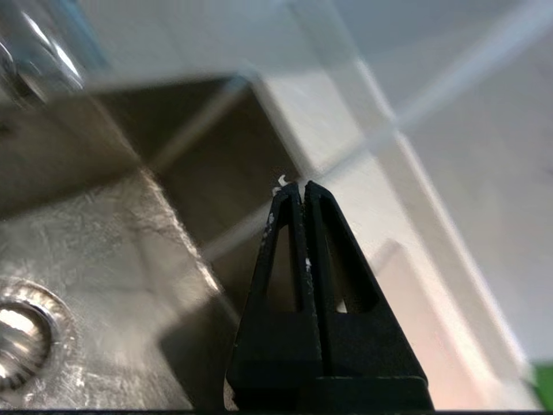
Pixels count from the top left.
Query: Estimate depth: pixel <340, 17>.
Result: 19.0 inches.
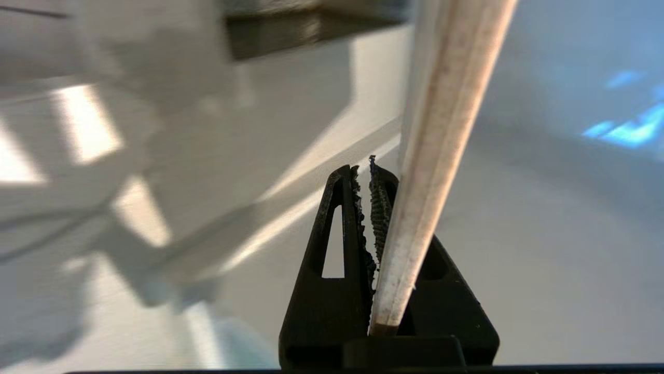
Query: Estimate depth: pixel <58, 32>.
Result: 7.8 inches.
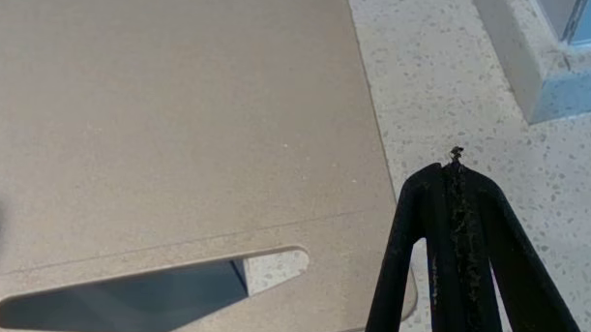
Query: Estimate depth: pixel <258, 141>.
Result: 13.1 inches.
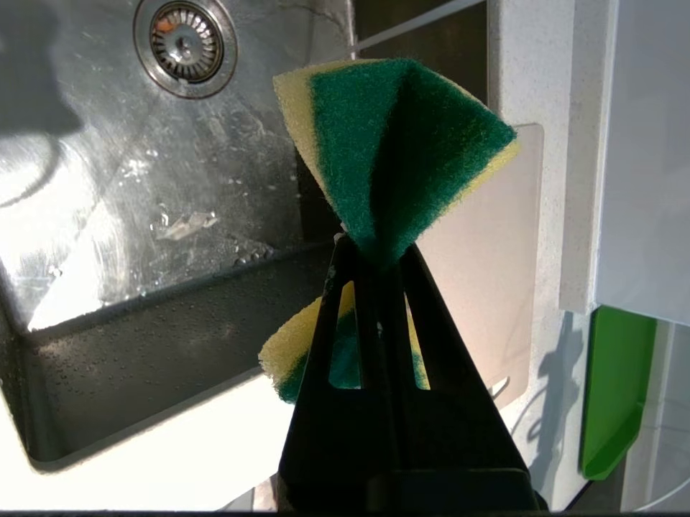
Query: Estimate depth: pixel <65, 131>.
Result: 17.5 inches.
